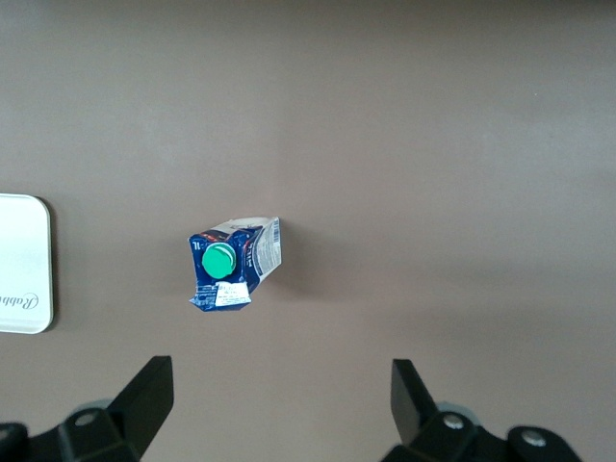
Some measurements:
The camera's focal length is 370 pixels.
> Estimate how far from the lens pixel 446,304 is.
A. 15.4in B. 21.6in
B
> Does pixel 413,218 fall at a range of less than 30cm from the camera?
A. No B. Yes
A
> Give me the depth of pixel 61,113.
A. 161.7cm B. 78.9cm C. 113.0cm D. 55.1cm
D
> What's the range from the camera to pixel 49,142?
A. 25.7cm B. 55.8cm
B
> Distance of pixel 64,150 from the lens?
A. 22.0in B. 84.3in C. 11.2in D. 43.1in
A
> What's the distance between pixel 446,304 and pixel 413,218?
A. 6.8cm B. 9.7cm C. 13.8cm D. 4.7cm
C
